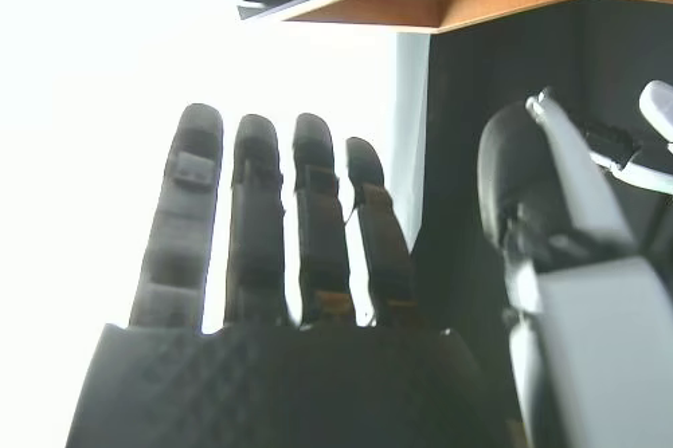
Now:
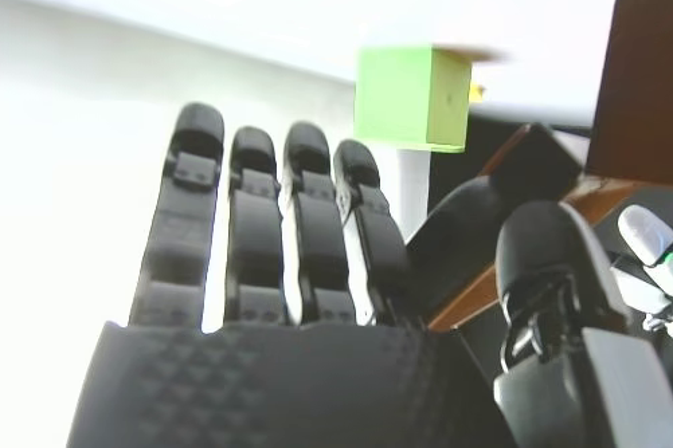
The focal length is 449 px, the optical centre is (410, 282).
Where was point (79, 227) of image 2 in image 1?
[59, 51]
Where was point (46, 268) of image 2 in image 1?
[32, 93]
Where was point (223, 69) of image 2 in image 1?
out of view
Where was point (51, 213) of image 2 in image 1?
[29, 34]
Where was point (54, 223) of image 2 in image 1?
[33, 44]
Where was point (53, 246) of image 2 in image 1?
[35, 69]
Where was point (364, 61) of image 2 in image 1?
out of view
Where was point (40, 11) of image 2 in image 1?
out of view
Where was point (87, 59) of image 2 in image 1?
out of view
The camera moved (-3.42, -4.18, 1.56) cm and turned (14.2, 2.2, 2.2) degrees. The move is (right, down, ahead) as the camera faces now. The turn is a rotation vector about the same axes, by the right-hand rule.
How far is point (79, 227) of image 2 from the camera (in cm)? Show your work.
Same point in image 1: (59, 51)
Lens distortion: too large to triangulate
Estimated depth ~ 36.0 cm
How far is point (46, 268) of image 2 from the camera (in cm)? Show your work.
Same point in image 1: (32, 93)
Lens distortion: too large to triangulate
Estimated depth ~ 35.2 cm
